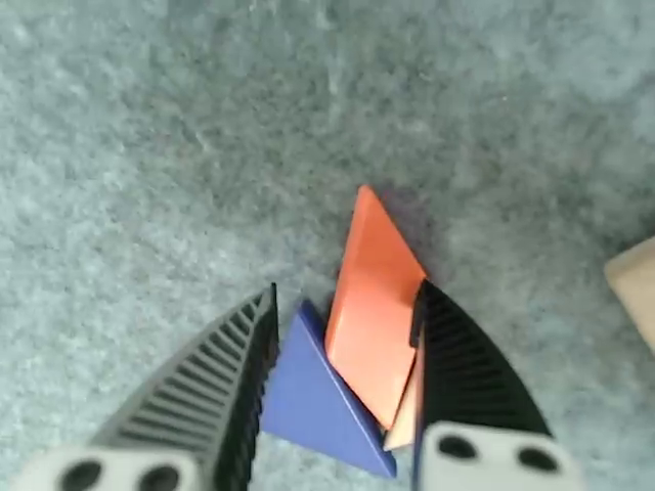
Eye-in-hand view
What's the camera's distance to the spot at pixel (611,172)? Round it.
approximately 11 centimetres
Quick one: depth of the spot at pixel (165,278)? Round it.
approximately 14 centimetres
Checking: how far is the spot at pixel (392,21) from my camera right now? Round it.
approximately 11 centimetres
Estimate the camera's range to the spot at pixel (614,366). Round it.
approximately 13 centimetres
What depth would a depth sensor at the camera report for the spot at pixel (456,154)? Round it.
approximately 12 centimetres
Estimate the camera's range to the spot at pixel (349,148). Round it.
approximately 12 centimetres
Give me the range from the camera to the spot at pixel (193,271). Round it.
approximately 14 centimetres
